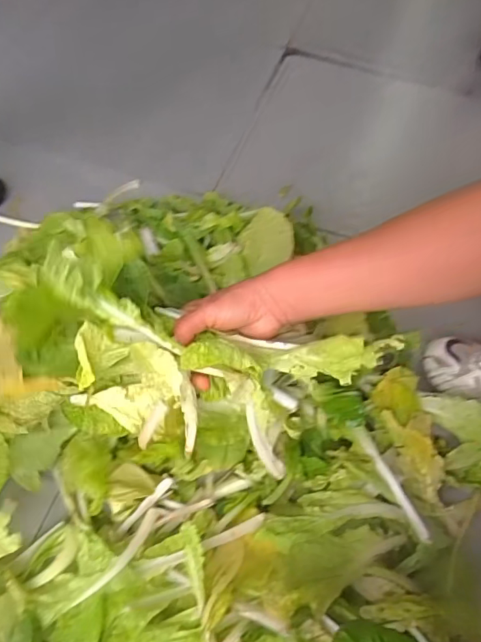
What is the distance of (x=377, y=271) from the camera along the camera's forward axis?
454 mm

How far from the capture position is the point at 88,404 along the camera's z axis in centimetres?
48.3

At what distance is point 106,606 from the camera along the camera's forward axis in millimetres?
428

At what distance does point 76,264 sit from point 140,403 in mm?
151

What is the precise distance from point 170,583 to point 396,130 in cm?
121.4

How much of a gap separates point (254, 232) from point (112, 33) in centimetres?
121.4

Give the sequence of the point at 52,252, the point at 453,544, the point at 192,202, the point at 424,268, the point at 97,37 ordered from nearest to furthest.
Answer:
the point at 52,252 < the point at 424,268 < the point at 453,544 < the point at 192,202 < the point at 97,37

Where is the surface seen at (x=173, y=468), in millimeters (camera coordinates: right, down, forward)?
(-83, 179, 550)

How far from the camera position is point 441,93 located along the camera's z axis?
4.563 feet

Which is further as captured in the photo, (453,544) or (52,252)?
(453,544)

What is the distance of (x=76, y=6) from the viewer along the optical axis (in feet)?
5.034

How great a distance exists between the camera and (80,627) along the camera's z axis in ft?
1.334

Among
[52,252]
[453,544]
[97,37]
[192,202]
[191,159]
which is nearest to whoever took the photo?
[52,252]

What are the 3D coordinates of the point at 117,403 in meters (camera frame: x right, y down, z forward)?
(-0.128, 0.088, 0.475)

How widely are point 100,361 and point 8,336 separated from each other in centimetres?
8.9

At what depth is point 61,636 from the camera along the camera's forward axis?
0.399 meters

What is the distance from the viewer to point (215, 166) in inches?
50.52

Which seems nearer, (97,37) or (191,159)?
(191,159)

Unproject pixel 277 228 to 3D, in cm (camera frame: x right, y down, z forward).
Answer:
(3.3, -9.6, 64.7)

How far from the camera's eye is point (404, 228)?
0.450 metres

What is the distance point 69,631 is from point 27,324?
297 millimetres

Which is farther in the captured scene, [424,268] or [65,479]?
[65,479]

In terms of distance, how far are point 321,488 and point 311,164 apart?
0.936 meters
